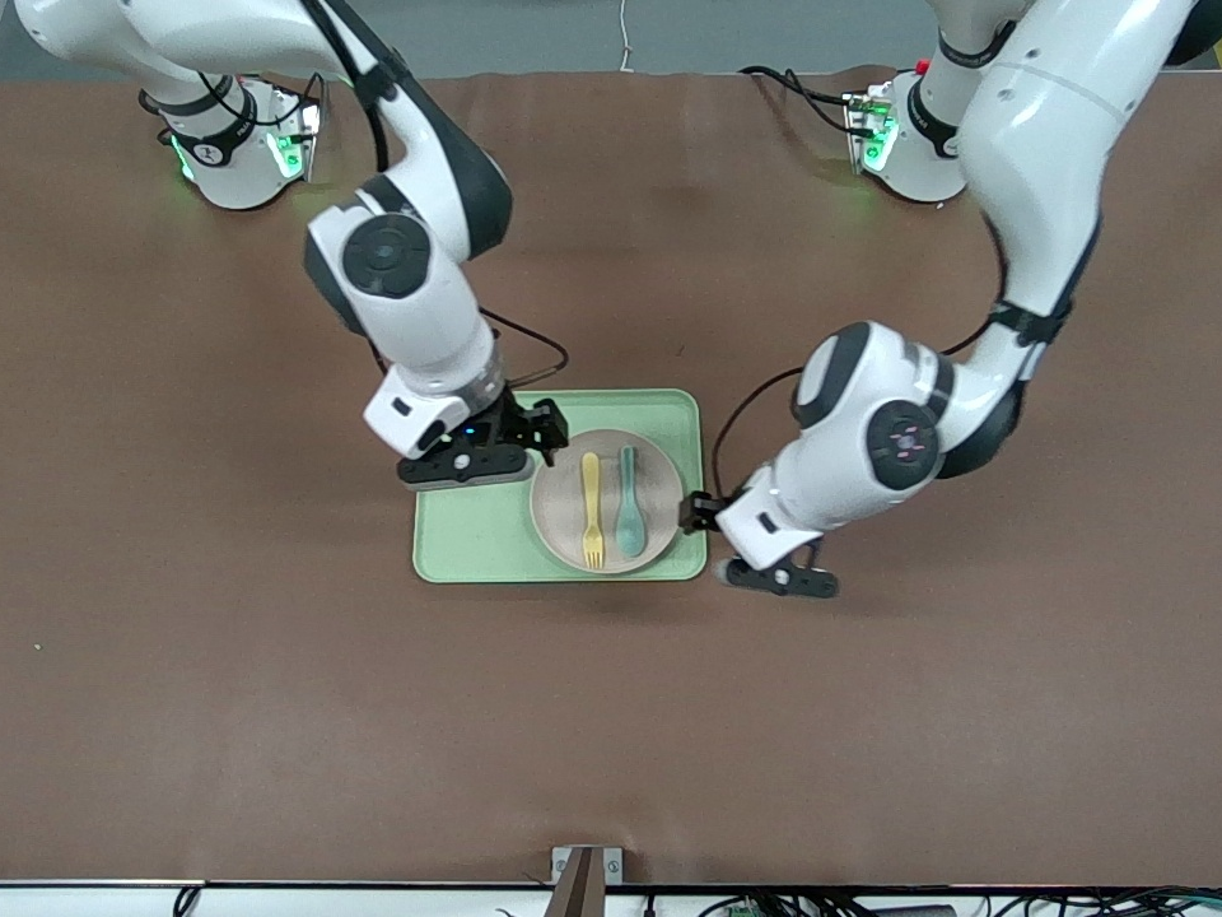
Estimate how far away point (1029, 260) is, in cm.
68.3
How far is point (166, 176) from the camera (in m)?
1.31
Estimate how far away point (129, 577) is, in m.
1.10
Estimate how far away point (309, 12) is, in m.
0.63
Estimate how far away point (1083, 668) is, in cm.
103.9
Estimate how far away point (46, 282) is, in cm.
126.9
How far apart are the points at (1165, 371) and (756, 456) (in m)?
0.59
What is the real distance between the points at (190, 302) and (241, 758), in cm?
66.0
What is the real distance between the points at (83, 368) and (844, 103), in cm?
123.1
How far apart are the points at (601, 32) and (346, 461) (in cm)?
190.9
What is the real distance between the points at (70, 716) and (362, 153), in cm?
91.0
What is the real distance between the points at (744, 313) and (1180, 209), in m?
0.69
